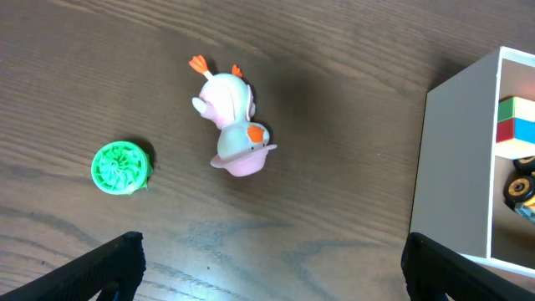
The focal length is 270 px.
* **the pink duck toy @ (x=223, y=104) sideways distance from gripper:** 4.3 cm left
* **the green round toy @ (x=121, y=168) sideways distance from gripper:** 14.0 cm left
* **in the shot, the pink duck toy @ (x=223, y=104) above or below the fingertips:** above
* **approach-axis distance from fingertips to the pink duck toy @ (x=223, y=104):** 18.2 cm
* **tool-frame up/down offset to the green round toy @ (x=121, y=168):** 5.6 cm down
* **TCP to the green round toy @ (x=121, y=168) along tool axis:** 15.2 cm
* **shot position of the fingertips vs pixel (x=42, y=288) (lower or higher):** higher
